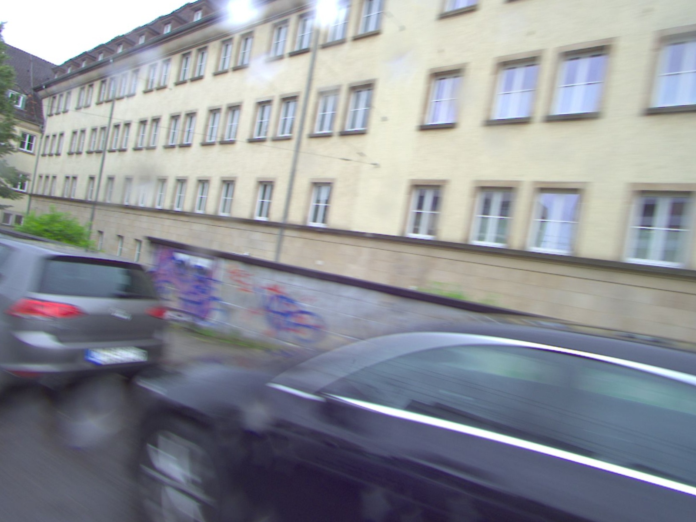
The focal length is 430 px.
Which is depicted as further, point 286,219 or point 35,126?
point 35,126

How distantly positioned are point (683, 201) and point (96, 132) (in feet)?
128

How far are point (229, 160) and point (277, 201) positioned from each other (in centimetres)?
476

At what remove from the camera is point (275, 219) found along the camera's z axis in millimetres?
19660

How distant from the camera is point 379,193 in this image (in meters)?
16.1

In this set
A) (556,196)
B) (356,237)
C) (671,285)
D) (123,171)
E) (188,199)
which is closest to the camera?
(671,285)

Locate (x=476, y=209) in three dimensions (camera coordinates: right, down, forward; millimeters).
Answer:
(4088, -1563, 13685)

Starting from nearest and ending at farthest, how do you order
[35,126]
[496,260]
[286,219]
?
[496,260] < [286,219] < [35,126]

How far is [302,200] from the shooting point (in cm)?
1865

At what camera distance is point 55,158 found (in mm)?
40304

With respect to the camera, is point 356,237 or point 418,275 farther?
point 356,237

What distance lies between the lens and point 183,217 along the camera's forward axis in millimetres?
24552

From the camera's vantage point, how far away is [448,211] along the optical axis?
46.7 feet

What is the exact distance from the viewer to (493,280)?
12.9 meters

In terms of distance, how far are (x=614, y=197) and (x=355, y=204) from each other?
28.4 feet

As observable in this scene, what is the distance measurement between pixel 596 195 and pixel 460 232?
12.9 feet

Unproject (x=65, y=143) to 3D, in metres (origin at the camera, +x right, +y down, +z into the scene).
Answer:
(-25.51, -10.17, 39.04)

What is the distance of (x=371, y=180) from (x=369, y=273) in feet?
11.3

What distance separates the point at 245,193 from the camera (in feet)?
69.8

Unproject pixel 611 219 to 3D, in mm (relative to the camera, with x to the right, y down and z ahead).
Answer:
(6886, -1039, 11242)

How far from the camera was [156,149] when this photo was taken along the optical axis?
91.0 ft

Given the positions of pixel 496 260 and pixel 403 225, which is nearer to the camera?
pixel 496 260

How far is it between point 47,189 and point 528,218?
4521 cm
